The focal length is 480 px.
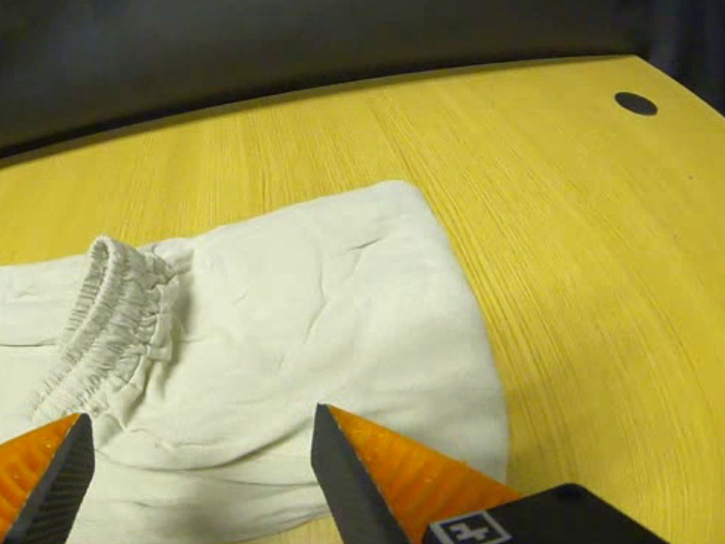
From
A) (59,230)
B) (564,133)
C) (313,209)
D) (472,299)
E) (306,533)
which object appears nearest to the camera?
(306,533)

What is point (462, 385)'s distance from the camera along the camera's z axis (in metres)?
0.22

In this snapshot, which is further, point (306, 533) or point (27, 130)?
point (27, 130)

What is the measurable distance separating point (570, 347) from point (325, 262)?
0.17m

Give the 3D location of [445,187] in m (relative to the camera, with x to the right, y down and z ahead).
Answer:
(0.073, -0.077, 0.389)

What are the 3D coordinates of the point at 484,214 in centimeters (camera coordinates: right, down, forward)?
(9.9, -4.8, 36.2)

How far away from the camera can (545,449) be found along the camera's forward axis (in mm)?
231

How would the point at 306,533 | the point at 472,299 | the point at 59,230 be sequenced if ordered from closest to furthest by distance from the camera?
the point at 306,533
the point at 472,299
the point at 59,230

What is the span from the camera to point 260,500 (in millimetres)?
193

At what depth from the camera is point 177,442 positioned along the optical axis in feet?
0.66

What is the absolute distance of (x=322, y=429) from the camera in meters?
0.15

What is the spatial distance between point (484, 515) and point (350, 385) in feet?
0.46

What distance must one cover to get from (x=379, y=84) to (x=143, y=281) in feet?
1.39

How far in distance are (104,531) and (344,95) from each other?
0.53 meters

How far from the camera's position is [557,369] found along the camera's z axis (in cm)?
26.5

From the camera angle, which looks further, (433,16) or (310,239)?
(433,16)

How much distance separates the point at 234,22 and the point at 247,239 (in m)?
0.28

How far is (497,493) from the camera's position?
10.6cm

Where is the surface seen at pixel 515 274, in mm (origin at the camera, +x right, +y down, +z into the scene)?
(109, 4, 318)

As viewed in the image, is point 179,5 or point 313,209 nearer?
point 313,209

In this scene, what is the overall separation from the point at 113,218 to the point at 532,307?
0.36 meters

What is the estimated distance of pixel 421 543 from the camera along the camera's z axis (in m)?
0.09

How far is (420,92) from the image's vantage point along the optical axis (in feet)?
1.68
